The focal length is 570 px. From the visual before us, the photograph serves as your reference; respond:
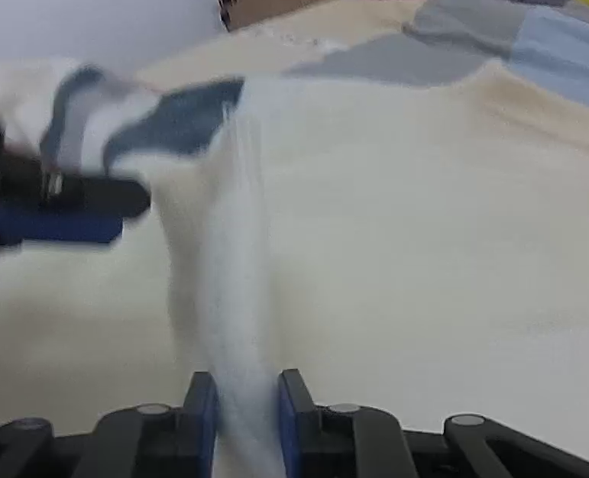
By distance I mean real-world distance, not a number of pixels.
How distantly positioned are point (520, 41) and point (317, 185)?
15.66 inches

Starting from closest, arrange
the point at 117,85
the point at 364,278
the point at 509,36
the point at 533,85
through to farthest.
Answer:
the point at 364,278
the point at 533,85
the point at 117,85
the point at 509,36

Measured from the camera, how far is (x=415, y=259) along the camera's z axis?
31.5 cm

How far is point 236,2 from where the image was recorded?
126.9 cm

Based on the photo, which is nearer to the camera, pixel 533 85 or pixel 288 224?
pixel 288 224

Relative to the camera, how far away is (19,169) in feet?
0.54

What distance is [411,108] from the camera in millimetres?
458

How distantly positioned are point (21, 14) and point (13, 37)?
54mm

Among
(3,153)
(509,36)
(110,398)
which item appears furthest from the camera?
(509,36)

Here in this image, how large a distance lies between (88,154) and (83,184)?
0.960 ft

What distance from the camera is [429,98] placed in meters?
0.47

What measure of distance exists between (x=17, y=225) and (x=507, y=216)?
0.28 m

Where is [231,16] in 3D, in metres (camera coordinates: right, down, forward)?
(-0.145, -0.543, 1.302)

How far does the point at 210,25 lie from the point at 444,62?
0.88m

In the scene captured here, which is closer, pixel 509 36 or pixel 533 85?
pixel 533 85

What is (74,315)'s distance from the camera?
30.5 cm

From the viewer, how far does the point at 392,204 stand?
36.2 cm

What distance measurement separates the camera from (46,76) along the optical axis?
55.3 centimetres

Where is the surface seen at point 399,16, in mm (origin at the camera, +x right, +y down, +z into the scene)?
(153, -315, 753)

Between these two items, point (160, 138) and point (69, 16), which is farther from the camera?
point (69, 16)

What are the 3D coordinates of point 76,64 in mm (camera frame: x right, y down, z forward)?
(-232, -191, 560)

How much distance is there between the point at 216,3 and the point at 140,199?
1270mm

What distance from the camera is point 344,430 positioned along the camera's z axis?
9.4 cm
